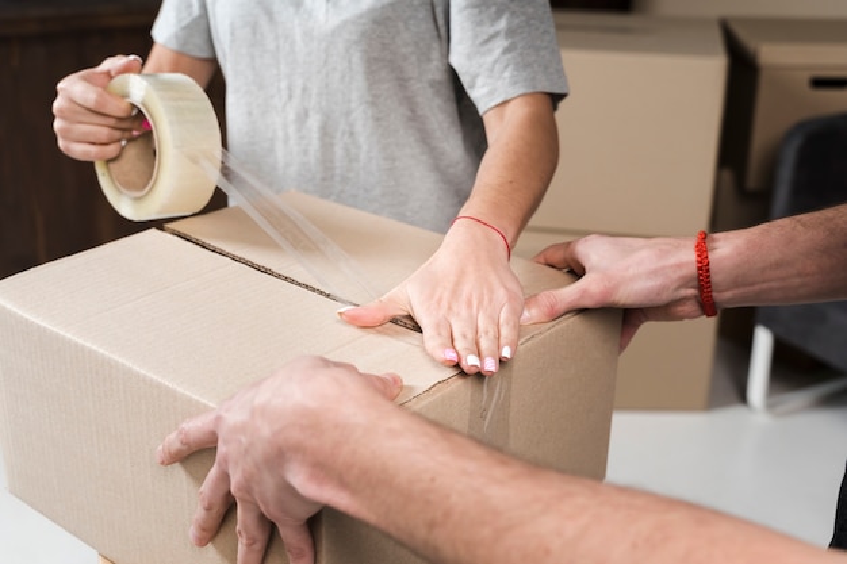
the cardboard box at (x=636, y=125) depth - 2.2 m
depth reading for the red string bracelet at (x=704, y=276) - 1.3 m
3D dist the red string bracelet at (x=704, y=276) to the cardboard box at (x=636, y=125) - 0.9 m
